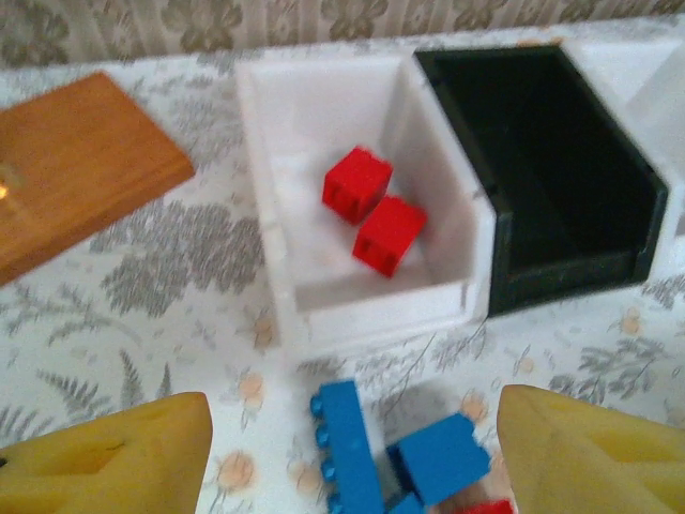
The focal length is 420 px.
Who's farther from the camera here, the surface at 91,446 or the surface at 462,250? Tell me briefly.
That would be the surface at 462,250.

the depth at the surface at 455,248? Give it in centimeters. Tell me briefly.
25.7 cm.

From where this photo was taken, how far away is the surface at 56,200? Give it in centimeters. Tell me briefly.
It's 26.5 cm away.

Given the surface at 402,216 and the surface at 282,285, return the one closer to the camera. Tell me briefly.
The surface at 282,285, I think.

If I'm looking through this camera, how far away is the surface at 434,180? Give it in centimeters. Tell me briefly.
I'd estimate 26.6 cm.

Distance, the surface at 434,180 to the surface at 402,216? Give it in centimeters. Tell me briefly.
3.0 cm or so.

